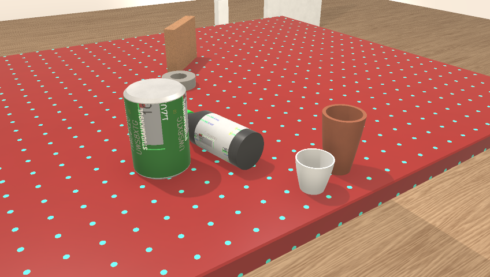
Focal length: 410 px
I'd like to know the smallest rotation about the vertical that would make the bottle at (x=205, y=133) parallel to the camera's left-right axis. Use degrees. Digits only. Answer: 44
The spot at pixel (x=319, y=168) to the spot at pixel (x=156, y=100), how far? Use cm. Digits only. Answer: 20.0
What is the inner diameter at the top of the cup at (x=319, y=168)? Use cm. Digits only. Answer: 4.3
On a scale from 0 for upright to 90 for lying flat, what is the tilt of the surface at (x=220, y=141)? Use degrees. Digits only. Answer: 27
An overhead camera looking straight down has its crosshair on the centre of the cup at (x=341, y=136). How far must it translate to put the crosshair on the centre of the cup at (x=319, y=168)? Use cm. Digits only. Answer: 5.9
